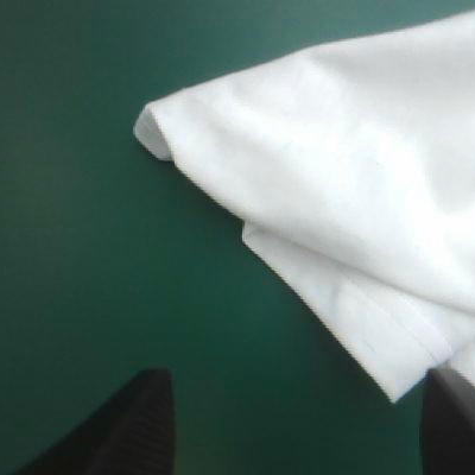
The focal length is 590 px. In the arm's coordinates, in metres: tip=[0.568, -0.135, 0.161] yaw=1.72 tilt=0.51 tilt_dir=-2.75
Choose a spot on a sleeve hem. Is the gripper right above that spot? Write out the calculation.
Sleeve hem: pixel (396, 343)
Going straight down, the gripper lands at: (330, 380)
Gap right in the picture ≈ 0.021 m
Gap up in the picture ≈ 0.011 m
Picture right, in the arm's axes = (cos(yaw), sin(yaw)) = (cos(1.72), sin(1.72)) = (-0.149, 0.989)
Picture up, in the arm's axes = (-sin(yaw), cos(yaw)) = (-0.989, -0.149)
Move = gap right × picture right + gap up × picture up = 0.021 × (-0.149, 0.989) + 0.011 × (-0.989, -0.149) = (-0.014, 0.019) m
Goal = tip + move = (0.568, -0.135) + (-0.014, 0.019) = (0.554, -0.116) m
Length of the move = √((-0.014)² + 0.019²) = 0.024 m
Lined up (within 0.02 m)? 0.024 ≥ 0.02, so no
